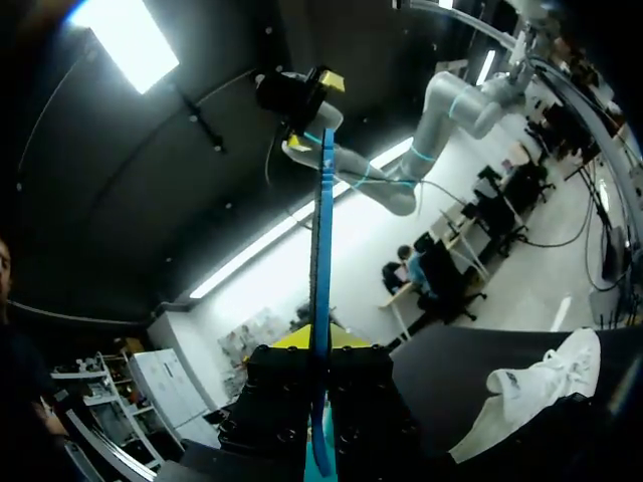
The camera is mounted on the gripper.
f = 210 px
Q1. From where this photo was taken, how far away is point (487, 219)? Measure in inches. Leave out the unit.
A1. 90.2

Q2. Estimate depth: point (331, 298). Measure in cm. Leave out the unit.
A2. 312.7

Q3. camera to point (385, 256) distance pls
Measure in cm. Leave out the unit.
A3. 319.8

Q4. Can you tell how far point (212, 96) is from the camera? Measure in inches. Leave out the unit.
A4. 58.8

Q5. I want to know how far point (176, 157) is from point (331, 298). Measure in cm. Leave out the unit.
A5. 282.1

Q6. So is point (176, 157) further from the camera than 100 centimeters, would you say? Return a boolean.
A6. True

